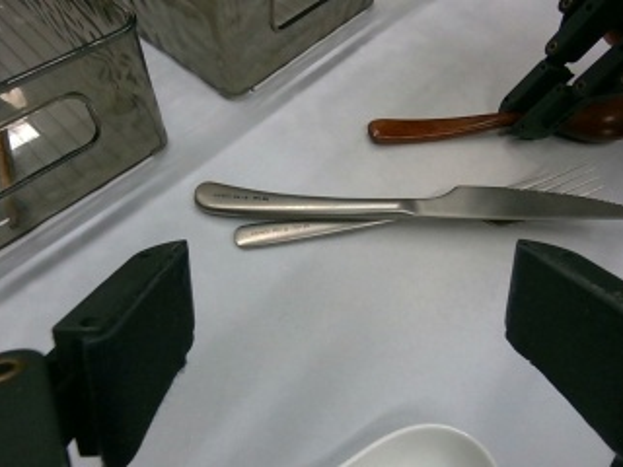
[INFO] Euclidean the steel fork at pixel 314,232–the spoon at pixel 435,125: 10.4 centimeters.
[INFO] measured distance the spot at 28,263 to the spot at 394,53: 25.4 centimeters.
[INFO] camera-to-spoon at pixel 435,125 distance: 25.3 centimeters.
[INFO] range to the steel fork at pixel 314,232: 21.6 centimeters.
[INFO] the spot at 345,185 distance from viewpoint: 23.5 centimeters.
